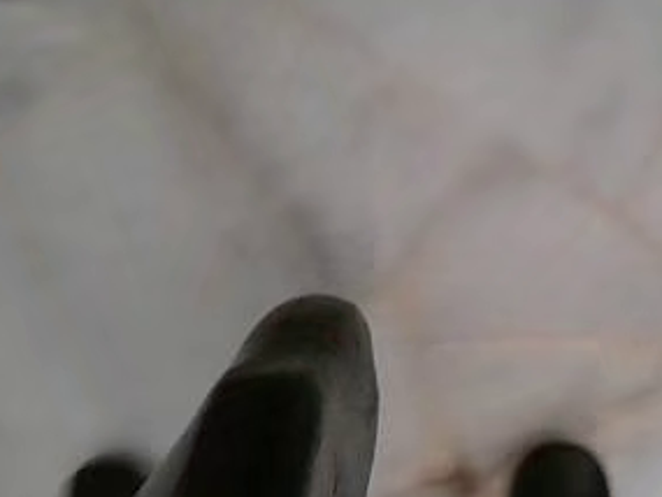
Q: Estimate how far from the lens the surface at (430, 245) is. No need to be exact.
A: 68 centimetres.
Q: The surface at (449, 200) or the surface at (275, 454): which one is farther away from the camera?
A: The surface at (449, 200).
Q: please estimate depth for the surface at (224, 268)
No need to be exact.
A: 71 centimetres.
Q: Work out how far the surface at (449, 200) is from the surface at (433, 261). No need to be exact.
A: 5 centimetres.
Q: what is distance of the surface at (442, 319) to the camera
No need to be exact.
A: 67 centimetres.
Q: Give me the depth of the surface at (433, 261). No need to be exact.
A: 68 centimetres.
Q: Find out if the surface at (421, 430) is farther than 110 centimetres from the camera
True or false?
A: False.
